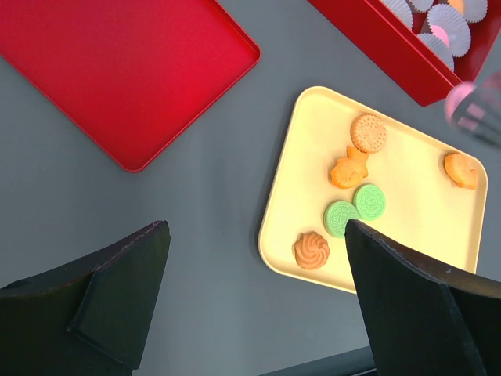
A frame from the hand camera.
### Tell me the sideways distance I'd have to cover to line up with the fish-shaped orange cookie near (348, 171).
0.106 m right

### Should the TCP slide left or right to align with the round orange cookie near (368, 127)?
Right

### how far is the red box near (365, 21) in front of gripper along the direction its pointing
0.298 m

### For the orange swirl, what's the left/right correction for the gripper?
0.060 m right

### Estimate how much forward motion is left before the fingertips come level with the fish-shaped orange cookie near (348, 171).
0.161 m

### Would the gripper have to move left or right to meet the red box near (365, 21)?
Right

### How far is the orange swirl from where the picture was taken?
0.336 m

